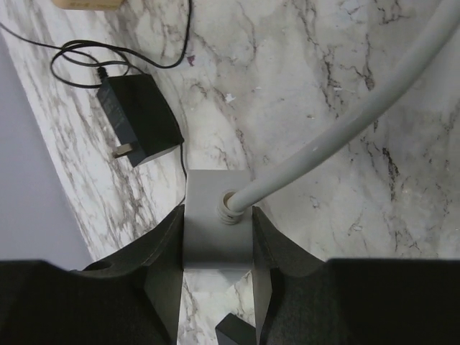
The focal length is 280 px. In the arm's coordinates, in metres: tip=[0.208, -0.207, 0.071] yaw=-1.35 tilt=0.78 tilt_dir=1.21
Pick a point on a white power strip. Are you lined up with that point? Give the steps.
White power strip: pixel (216, 241)
Going straight down, the gripper lands at: (285, 168)
Gap right in the image ~ 0.017 m (measured in the arm's xy plane; from this camera angle, the point appears left of the landing spot)
Gap up in the image ~ 0.003 m
Image right, in the arm's axes = (cos(yaw), sin(yaw)) = (cos(-1.35), sin(-1.35)) = (0.219, -0.976)
Image up, in the arm's axes = (-sin(yaw), cos(yaw)) = (0.976, 0.219)
Move = gap right * image right + gap up * image up = 0.017 * (0.219, -0.976) + 0.003 * (0.976, 0.219) = (0.007, -0.016) m
Goal = tip + move = (0.208, -0.207) + (0.007, -0.016) = (0.215, -0.223) m
Length of the move = sqrt(0.007**2 + (-0.016)**2) = 0.017 m
Lined up (within 0.02 m)? 0.017 < 0.02, so yes
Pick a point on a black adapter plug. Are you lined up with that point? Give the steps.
Black adapter plug: pixel (137, 118)
Going straight down, the gripper lands at: (285, 168)
Gap right in the image ~ -0.124 m
Gap up in the image ~ 0.020 m
Image right, in the arm's axes = (cos(yaw), sin(yaw)) = (cos(-1.35), sin(-1.35)) = (0.219, -0.976)
Image up, in the arm's axes = (-sin(yaw), cos(yaw)) = (0.976, 0.219)
Move = gap right * image right + gap up * image up = -0.124 * (0.219, -0.976) + 0.020 * (0.976, 0.219) = (-0.008, 0.125) m
Goal = tip + move = (0.208, -0.207) + (-0.008, 0.125) = (0.200, -0.082) m
Length of the move = sqrt((-0.008)**2 + 0.125**2) = 0.125 m
Lined up (within 0.02 m)? 0.125 >= 0.02, so no
